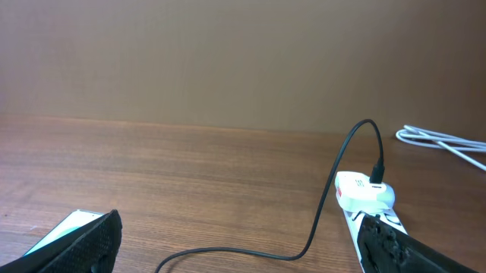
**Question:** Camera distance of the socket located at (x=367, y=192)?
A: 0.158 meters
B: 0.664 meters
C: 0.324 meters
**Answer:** C

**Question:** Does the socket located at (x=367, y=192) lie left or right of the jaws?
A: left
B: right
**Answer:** B

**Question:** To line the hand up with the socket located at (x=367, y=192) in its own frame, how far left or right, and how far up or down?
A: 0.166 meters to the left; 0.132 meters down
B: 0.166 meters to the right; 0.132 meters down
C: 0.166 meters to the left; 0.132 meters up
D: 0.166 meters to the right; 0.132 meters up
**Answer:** B

